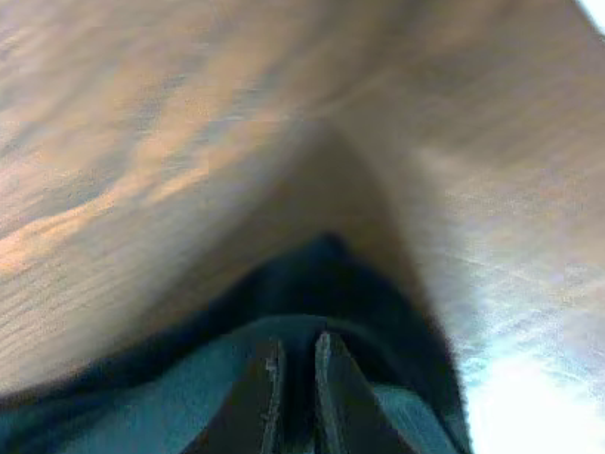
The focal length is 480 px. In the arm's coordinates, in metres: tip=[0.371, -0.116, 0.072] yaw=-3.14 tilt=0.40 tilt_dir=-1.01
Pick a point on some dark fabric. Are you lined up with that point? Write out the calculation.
Dark fabric: pixel (305, 295)
Spot straight below the gripper: (349, 271)
Error right in the picture ≈ -0.017 m
Error up in the picture ≈ -0.010 m
Picture right, in the arm's axes = (cos(yaw), sin(yaw)) = (cos(-3.14), sin(-3.14)) = (-1.000, -0.002)
Picture up, in the arm's axes = (-sin(yaw), cos(yaw)) = (0.002, -1.000)
Move = error right * picture right + error up * picture up = -0.017 * (-1.000, -0.002) + (-0.010) * (0.002, -1.000) = (0.017, 0.010) m
New position = tip + move = (0.371, -0.116) + (0.017, 0.010) = (0.388, -0.106) m
Distance to move = sqrt(0.017^2 + 0.010^2) = 0.01972 m
Lined up (within 0.02 m)? 0.01972 < 0.02, so yes
